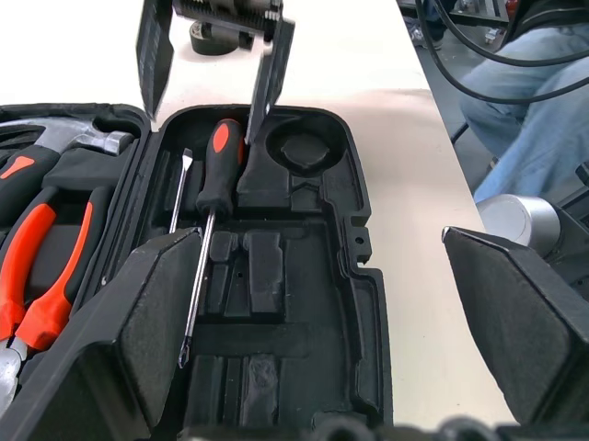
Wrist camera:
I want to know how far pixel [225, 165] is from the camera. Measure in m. Pixel [225, 165] has a depth from the camera of 0.243 m.
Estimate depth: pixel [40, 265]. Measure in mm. Pixel [40, 265] appears at a camera distance of 201 mm.
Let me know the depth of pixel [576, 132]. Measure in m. The estimated depth of pixel [576, 132] from the camera is 0.643 m.
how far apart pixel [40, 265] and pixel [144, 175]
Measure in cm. The Euclidean distance from pixel [40, 265] to pixel [144, 175] measures 7.8 cm.
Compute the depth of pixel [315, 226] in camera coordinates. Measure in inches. Pixel [315, 226] lies at roughly 9.2 in from the camera.
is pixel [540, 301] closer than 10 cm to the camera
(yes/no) Yes
